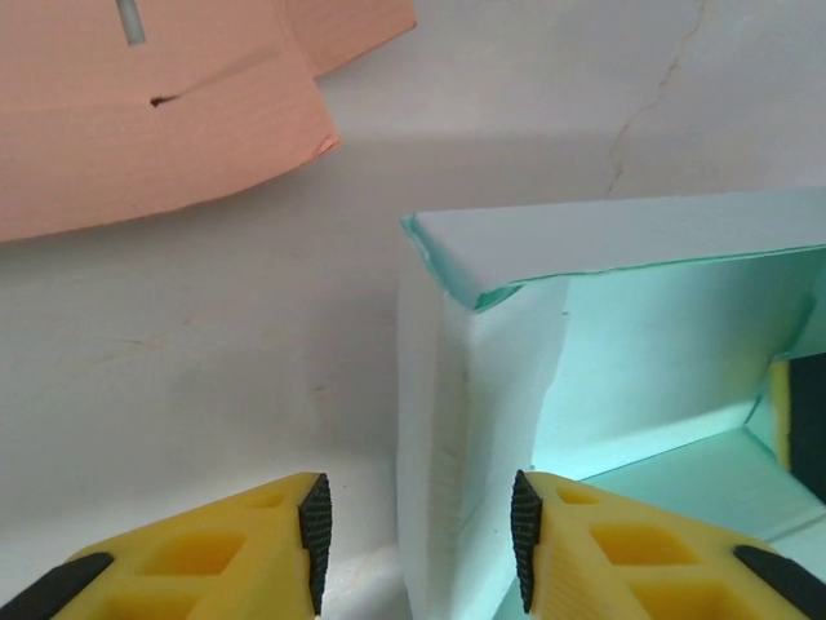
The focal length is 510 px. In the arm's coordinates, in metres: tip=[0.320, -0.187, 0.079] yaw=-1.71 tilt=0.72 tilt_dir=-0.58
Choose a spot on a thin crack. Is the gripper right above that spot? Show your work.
Thin crack: pixel (661, 87)
Going straight down, the gripper lands at: (348, 464)
Gap right in the picture ≈ 0.132 m
Gap up in the picture ≈ 0.150 m
Picture right, in the arm's axes = (cos(yaw), sin(yaw)) = (cos(-1.71), sin(-1.71)) = (-0.139, -0.990)
Picture up, in the arm's axes = (-sin(yaw), cos(yaw)) = (0.990, -0.139)
Move = gap right × picture right + gap up × picture up = 0.132 × (-0.139, -0.990) + 0.150 × (0.990, -0.139) = (0.130, -0.152) m
Target = tip + move = (0.320, -0.187) + (0.130, -0.152) = (0.450, -0.339) m
Distance to move = √(0.130² + (-0.152)²) = 0.200 m
Lined up (within 0.02 m)? 0.200 ≥ 0.02, so no
